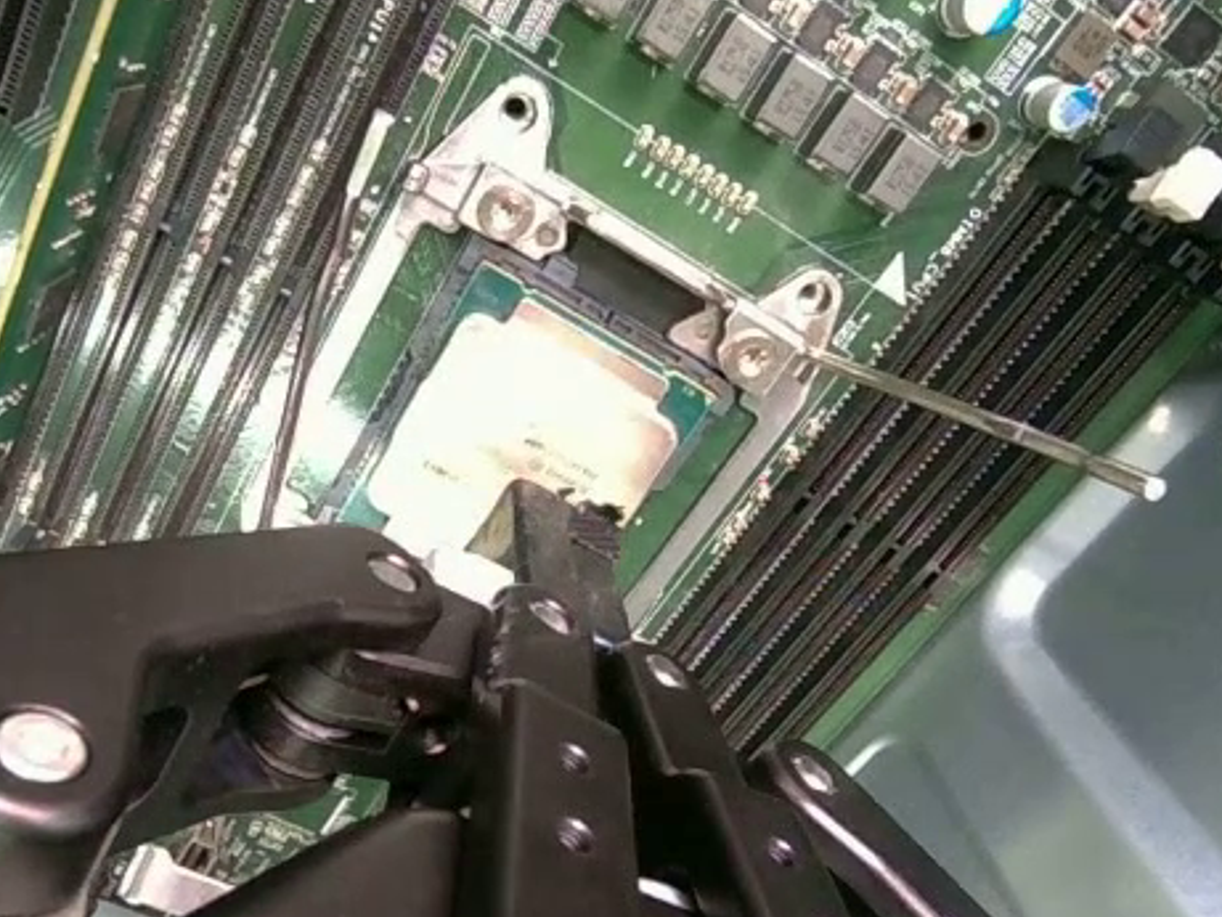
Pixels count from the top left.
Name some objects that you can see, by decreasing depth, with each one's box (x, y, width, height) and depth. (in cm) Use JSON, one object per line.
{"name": "metal lever rod", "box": [257, 109, 138, 421], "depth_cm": 15.6}
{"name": "silver cylindrical capacitor", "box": [1021, 77, 79, 61], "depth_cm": 14.8}

